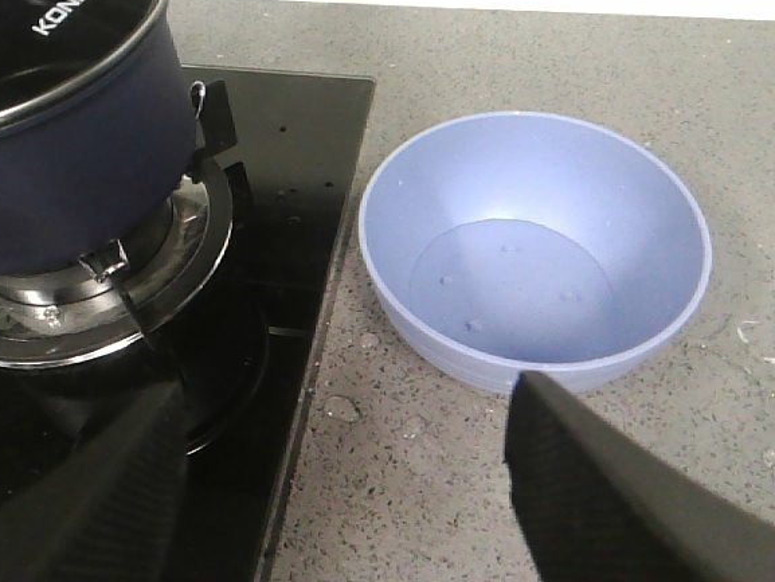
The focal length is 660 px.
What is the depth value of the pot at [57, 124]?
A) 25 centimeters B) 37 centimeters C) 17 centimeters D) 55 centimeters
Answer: A
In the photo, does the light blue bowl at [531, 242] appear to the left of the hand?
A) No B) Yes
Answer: A
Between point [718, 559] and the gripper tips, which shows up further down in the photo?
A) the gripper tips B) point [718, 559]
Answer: B
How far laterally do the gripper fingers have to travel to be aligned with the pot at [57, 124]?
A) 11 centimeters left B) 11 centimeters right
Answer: A
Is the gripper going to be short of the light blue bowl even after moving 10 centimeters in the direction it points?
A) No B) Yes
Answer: B
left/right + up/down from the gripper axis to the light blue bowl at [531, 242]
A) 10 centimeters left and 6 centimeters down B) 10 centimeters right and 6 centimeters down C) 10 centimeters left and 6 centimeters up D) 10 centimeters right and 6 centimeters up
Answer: B
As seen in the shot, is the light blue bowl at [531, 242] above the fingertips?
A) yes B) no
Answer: A
